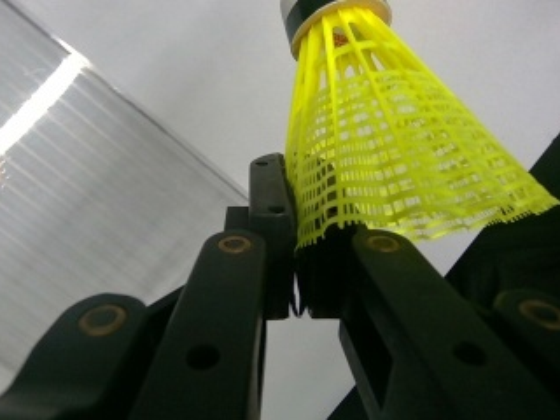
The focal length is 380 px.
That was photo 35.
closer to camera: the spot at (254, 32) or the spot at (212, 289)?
the spot at (212, 289)
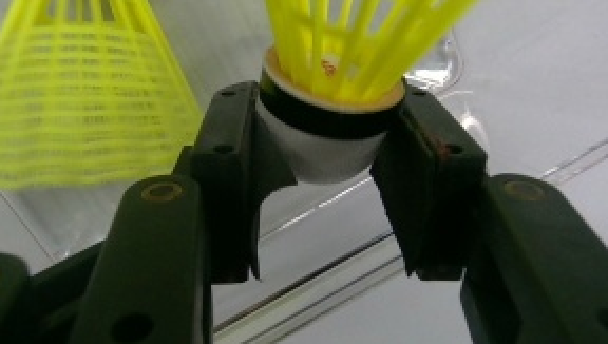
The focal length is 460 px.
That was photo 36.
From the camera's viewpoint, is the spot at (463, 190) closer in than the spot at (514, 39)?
yes
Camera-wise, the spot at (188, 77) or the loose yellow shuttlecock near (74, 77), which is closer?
the loose yellow shuttlecock near (74, 77)
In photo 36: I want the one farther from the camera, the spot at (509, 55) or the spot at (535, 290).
the spot at (509, 55)
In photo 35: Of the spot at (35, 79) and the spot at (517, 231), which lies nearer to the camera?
the spot at (35, 79)
